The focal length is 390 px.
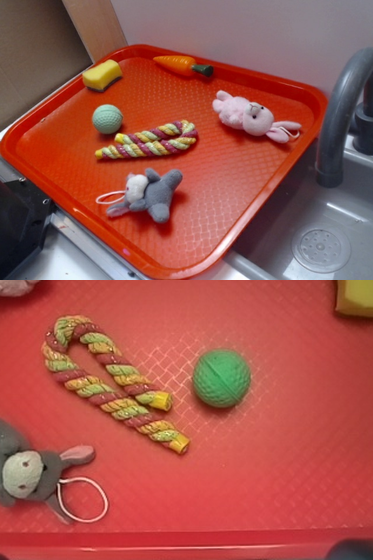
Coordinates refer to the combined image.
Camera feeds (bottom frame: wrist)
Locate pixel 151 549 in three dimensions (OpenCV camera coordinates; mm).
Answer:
(-25, 92, 273)

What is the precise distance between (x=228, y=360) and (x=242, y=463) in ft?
0.25

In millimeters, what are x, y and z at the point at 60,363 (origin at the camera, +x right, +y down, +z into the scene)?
(-92, -42, 281)

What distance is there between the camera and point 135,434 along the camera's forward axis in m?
0.29

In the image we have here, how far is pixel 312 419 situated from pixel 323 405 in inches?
0.55

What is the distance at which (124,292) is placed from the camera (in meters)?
0.31

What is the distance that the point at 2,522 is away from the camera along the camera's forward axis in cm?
27.9

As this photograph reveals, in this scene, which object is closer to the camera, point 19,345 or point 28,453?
point 28,453

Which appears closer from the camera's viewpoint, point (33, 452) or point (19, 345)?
point (33, 452)

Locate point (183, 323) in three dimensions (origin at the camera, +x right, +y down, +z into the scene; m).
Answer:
(-0.003, -0.076, 0.306)

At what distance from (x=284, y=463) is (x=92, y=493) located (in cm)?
14.5

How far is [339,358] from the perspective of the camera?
30.7 centimetres

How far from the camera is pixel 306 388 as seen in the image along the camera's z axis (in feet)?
0.99

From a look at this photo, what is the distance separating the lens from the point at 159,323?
0.30 metres

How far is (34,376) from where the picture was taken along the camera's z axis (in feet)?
0.97

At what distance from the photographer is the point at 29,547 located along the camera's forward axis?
0.882 ft

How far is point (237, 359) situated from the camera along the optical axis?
27.1 centimetres

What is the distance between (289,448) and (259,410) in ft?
0.12

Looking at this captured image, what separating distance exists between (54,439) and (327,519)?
8.39 inches

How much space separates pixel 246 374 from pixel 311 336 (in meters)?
0.07
